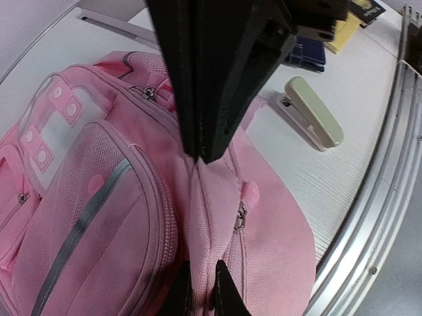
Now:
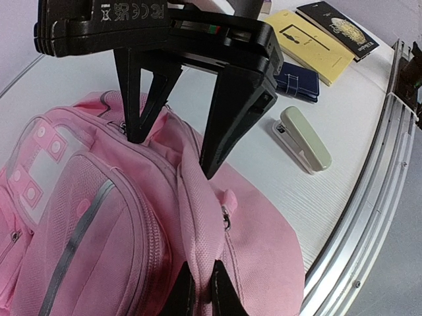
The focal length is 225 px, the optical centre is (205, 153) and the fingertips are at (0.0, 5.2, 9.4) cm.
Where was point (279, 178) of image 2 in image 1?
[287, 156]
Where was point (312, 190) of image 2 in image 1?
[323, 169]
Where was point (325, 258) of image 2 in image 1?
[340, 242]
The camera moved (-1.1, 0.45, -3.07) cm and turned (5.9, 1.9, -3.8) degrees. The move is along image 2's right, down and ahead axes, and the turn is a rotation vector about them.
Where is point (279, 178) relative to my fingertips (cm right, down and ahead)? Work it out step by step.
Match in image 1: (287, 156)
Lens distortion: small
Without the rotation = (287, 156) rotated by (-5.9, -1.9, 3.8) degrees = (278, 184)
Disparity in y = 184 − 178 = 6 px, too small to triangulate
Estimated depth ≈ 31.7 cm
Right of the camera ≈ 11.0 cm
Down from the camera ≈ 3.6 cm
Offset = (right, down, depth) − fingertips = (11.0, 3.6, 31.7) − (0.0, 5.2, 9.4) = (11.0, -1.6, 22.3) cm
Would closing now pinch that exact spot? no
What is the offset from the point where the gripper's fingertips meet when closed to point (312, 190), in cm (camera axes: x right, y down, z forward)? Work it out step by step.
Match in image 1: (323, 169)
Lens distortion: too large to triangulate
Estimated depth ≈ 31.0 cm
Right of the camera ≈ 16.1 cm
Down from the camera ≈ 5.5 cm
Offset = (right, down, depth) − fingertips = (16.1, 5.5, 31.0) − (0.0, 5.2, 9.4) = (16.1, 0.3, 21.6) cm
Would closing now pinch that exact spot? no
